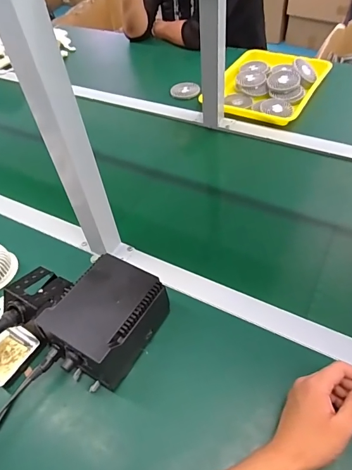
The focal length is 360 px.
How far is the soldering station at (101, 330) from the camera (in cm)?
51.6
